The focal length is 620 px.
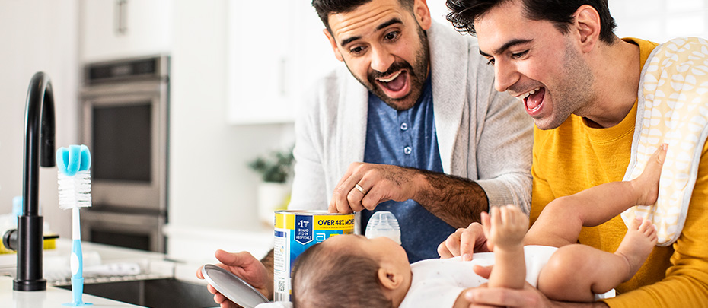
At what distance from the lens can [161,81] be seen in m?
3.34

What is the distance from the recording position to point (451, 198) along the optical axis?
1.41 meters

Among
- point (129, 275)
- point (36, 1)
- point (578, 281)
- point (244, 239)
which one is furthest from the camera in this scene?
point (36, 1)

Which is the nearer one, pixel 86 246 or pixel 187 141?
pixel 86 246

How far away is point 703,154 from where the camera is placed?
96 centimetres

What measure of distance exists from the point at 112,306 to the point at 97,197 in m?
2.79

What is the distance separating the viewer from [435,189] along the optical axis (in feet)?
4.55

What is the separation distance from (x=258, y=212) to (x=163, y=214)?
2.00 feet

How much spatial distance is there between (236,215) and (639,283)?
2.82 m

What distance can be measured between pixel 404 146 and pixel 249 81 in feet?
6.25

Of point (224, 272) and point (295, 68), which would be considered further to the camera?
point (295, 68)

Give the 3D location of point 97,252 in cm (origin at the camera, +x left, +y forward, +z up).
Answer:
(78, 188, -30)

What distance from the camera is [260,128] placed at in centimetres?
376

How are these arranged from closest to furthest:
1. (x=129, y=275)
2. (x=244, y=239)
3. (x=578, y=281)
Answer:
1. (x=578, y=281)
2. (x=129, y=275)
3. (x=244, y=239)

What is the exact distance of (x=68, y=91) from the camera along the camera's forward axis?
369 centimetres

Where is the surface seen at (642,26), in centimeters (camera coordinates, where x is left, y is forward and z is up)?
(-103, 221, 45)

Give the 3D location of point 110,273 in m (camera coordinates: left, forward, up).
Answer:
(0.62, 1.57, -0.30)

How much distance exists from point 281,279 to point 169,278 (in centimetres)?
72

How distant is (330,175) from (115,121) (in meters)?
2.23

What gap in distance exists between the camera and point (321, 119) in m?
1.84

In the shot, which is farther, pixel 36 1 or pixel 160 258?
pixel 36 1

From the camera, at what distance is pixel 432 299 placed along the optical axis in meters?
0.80

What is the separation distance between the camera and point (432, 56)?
172 cm
